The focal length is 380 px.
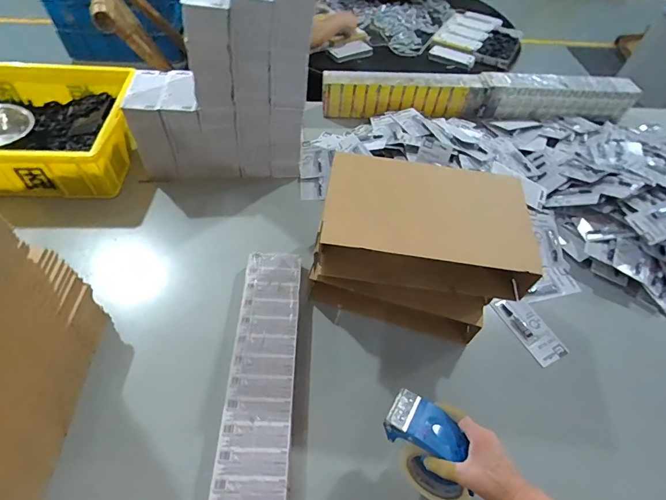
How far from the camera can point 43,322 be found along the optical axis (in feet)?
1.95

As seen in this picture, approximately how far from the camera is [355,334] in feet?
2.46

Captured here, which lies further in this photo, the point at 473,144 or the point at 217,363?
the point at 473,144

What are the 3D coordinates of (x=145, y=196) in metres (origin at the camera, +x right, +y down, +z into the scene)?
(-0.468, -0.134, 0.945)

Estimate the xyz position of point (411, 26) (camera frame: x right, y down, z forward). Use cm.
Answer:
(31.5, -90.1, 152.8)

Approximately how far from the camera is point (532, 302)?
81.7 cm

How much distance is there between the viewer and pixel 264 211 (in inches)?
38.96

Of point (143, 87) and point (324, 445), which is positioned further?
point (143, 87)

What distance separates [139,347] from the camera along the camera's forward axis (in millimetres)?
711

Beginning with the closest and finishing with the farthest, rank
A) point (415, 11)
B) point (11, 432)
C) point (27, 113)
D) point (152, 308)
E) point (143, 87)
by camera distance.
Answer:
point (11, 432) → point (152, 308) → point (143, 87) → point (27, 113) → point (415, 11)

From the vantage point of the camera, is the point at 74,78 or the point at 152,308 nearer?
the point at 152,308

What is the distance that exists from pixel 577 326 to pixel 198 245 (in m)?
0.82

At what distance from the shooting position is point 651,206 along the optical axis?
2.782ft

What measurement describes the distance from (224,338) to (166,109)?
505mm

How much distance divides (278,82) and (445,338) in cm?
63.0

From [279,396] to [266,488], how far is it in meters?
0.13

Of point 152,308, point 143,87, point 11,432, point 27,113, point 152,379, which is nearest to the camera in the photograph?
point 11,432

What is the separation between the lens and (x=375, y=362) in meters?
0.72

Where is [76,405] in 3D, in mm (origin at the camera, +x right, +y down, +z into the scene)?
(-433, 262, 640)

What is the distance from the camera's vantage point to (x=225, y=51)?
73.9 cm

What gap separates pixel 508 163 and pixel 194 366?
87.8 cm

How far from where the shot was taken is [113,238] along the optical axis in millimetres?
857

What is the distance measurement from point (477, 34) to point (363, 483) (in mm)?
1565
